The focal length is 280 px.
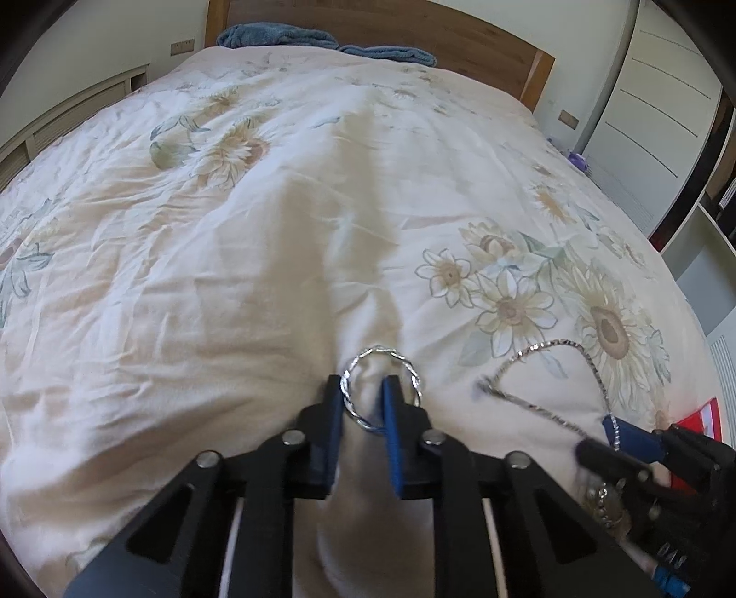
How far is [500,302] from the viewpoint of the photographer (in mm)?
154

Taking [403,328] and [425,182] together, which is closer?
[403,328]

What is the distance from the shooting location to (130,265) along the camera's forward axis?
0.113m

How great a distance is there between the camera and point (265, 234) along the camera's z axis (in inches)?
4.62

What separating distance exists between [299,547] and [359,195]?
0.192m

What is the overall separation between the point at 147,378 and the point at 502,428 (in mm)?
147

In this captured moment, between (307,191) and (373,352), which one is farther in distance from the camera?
(307,191)

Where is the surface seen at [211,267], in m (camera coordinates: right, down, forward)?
(-0.061, -0.017, 0.101)

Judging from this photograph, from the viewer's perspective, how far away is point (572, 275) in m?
0.190

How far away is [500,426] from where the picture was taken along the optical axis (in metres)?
0.114

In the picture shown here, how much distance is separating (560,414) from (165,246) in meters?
0.233

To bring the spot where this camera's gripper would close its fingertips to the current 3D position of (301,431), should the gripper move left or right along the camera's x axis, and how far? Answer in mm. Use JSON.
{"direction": "left", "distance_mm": 19}

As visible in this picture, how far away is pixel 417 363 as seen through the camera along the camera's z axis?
12.4 centimetres

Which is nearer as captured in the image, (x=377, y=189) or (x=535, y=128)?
(x=377, y=189)

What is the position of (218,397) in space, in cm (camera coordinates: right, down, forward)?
(-5.2, 3.1, 8.7)

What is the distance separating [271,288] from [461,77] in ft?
4.130

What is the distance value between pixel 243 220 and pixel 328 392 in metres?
0.086

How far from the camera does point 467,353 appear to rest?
0.133 meters

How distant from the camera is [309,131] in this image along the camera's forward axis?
8.09 inches

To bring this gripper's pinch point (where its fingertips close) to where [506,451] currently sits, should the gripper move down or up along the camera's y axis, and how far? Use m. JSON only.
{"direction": "down", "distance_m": 0.031}

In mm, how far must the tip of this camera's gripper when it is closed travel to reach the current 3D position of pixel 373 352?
19

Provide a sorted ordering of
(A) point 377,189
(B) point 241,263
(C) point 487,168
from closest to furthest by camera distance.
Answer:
(B) point 241,263 → (A) point 377,189 → (C) point 487,168

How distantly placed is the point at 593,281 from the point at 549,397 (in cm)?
14.9

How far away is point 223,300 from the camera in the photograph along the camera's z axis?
0.317ft

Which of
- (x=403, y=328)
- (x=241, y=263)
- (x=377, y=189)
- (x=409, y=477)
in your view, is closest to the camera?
(x=409, y=477)

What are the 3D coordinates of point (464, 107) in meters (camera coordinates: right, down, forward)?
(0.301, -0.607, 0.649)

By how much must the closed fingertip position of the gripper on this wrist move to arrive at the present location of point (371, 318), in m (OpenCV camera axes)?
(0.004, -0.031, 0.001)
